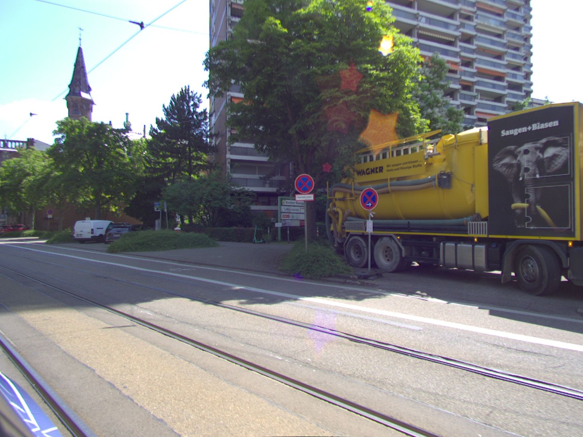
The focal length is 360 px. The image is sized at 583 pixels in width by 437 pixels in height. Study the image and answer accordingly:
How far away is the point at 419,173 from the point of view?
10.1 m

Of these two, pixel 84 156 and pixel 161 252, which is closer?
pixel 161 252

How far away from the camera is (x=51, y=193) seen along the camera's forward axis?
38.7 meters

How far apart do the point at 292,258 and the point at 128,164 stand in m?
27.5

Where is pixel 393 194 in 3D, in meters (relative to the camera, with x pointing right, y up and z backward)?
(3.04, 0.70, -10.68)

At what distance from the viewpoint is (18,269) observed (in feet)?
41.0

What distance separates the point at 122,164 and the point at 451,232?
1269 inches

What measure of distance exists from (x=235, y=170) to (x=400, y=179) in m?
25.8

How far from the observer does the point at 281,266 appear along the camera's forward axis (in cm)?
1240

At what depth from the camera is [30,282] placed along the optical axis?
379 inches

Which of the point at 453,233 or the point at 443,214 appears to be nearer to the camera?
the point at 453,233

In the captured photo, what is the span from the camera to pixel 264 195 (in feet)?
117

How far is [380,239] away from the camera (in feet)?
38.9

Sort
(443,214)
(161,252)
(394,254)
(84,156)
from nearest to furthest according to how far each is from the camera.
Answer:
(443,214), (394,254), (161,252), (84,156)

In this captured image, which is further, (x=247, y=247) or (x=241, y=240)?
(x=241, y=240)

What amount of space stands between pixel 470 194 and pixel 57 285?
10.3 meters

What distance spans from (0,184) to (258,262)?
48.1 meters

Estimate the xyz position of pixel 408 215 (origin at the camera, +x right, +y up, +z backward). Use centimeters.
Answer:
(347, 9, -1062)

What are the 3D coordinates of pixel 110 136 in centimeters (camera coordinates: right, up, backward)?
(-1601, 709, -3308)

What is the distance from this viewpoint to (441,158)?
9726 millimetres

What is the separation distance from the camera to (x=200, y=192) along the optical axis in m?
33.6

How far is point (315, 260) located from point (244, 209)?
804 inches

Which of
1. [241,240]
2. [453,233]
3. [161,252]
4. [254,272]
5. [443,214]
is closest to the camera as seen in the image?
[453,233]
